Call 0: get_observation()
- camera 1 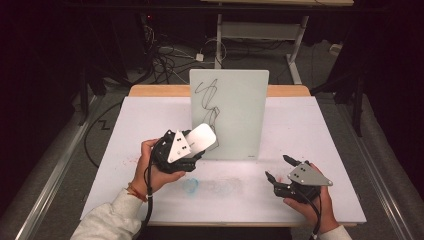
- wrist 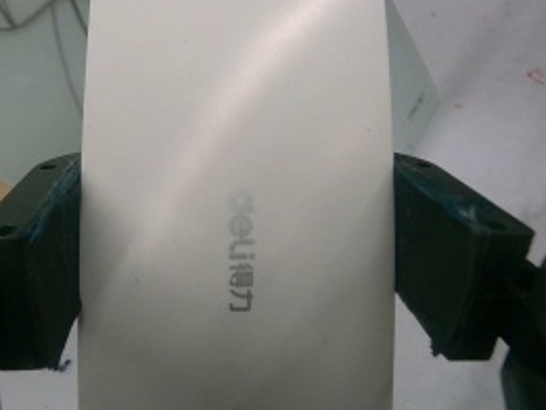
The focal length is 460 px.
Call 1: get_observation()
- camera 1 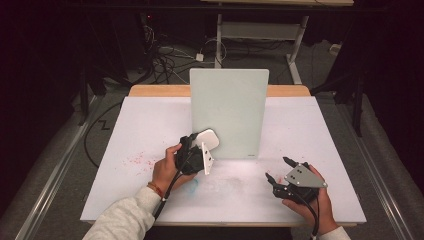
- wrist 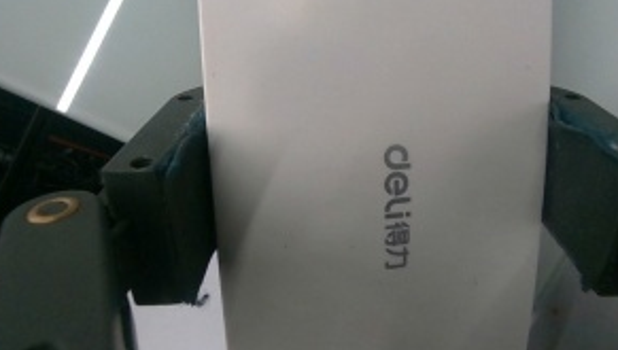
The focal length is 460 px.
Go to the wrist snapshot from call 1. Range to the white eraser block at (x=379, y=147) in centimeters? About 8.8 centimetres.
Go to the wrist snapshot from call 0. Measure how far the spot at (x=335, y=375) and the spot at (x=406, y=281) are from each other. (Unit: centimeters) My estimate is 2.4 centimetres.
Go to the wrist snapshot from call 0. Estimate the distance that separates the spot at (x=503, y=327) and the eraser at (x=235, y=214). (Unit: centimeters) They're about 5.0 centimetres apart.
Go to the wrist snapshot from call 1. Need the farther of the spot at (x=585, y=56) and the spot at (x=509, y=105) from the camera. The spot at (x=585, y=56) is more distant.
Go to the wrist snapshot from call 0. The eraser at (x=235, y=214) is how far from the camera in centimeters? Looks like 9.1 centimetres.
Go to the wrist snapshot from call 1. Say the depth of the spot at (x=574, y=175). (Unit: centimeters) The depth is 8.0 centimetres.
